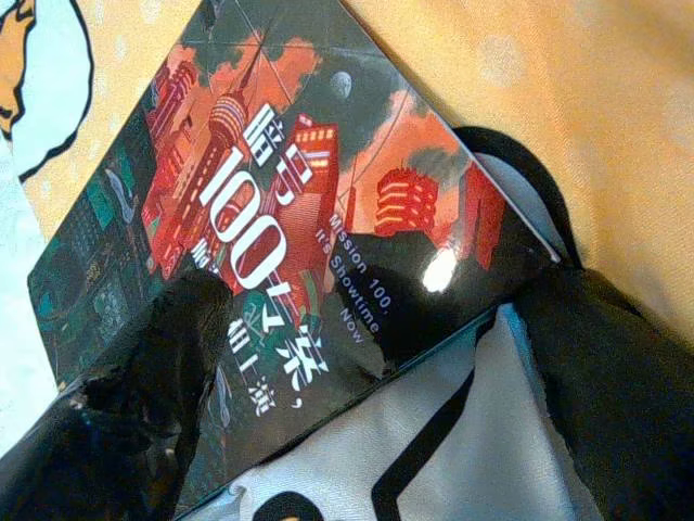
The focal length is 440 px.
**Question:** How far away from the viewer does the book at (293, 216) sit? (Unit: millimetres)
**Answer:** 125mm

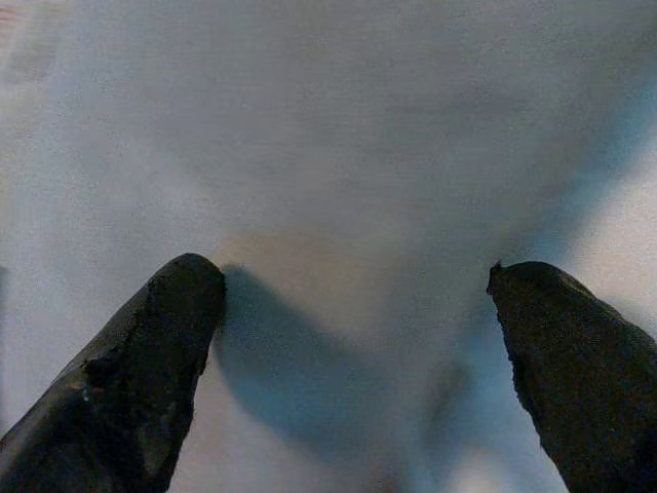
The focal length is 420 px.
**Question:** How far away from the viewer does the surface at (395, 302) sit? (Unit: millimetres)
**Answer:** 98mm

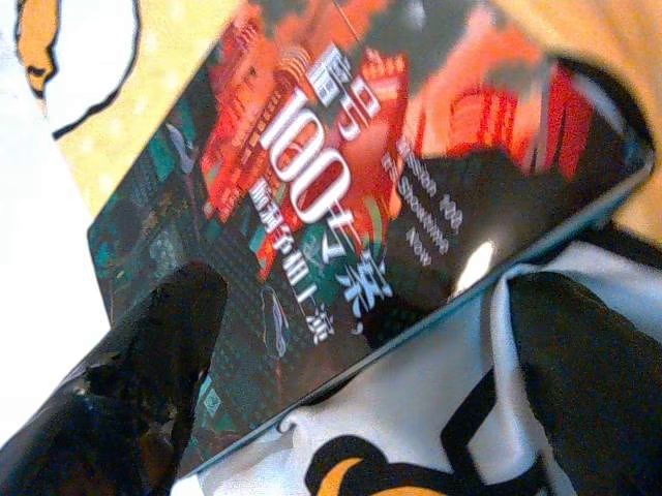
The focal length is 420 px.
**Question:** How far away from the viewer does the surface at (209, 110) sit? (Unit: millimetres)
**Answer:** 173mm

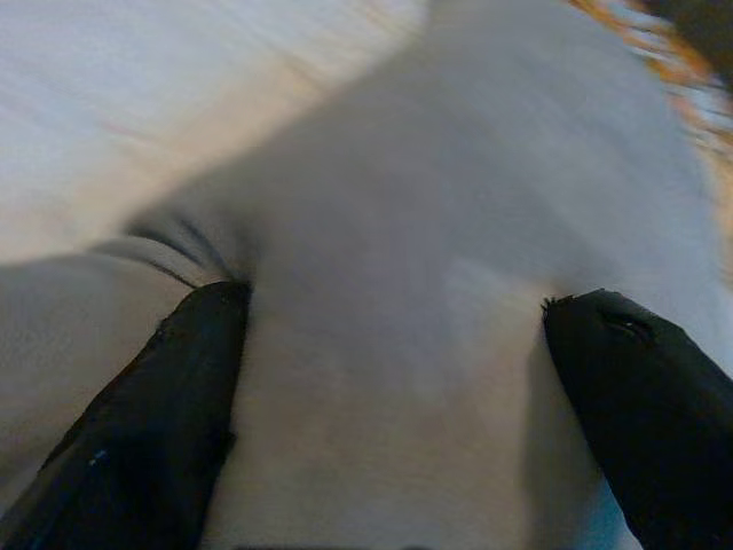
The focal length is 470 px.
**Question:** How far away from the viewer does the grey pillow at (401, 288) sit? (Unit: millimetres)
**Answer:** 95mm

